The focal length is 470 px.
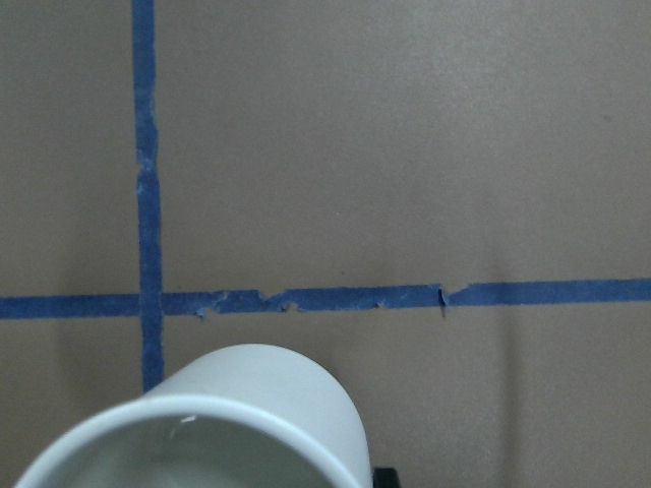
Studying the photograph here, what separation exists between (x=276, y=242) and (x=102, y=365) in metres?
0.09

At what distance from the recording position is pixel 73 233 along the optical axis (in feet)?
0.67

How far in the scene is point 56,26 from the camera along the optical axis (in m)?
0.20

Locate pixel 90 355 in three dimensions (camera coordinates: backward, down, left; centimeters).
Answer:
(-20.2, 4.8, 10.2)

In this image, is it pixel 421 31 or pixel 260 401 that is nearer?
pixel 260 401

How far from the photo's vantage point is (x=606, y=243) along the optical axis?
0.20 metres

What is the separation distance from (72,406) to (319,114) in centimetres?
16.4

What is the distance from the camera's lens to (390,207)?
20.2 centimetres

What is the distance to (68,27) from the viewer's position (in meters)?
0.20

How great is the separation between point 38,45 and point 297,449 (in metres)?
0.20

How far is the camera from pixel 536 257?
200mm

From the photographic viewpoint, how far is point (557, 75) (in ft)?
0.66

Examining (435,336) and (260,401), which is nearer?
(260,401)

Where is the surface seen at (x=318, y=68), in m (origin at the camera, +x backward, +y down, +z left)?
(-0.203, -0.075, 0.003)

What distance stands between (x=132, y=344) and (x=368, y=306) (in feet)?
0.34

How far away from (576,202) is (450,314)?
0.07 meters

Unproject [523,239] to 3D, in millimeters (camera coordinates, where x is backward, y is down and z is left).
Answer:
(-200, -1, -84)

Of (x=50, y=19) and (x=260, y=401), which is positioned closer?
(x=260, y=401)

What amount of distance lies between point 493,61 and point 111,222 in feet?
0.59

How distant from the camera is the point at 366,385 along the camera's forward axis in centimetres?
20.0

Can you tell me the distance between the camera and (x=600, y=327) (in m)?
0.20
